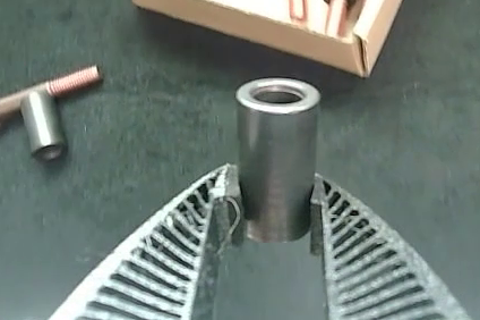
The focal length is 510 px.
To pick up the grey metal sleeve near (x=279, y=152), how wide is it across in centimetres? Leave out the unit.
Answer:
1.8
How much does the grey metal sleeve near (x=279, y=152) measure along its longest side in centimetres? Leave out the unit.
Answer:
4.0
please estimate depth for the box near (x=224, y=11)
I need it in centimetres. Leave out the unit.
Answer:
26.7
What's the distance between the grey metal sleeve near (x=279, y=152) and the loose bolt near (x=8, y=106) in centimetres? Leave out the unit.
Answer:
23.8
